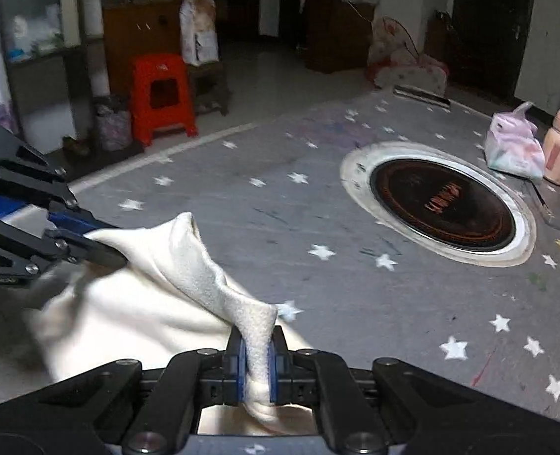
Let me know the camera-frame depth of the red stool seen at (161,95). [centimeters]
191.1
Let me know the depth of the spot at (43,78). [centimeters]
149.8
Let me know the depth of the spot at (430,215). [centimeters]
46.0
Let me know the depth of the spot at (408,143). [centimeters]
64.0
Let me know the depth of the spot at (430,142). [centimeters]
66.2
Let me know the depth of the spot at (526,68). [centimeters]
342.4
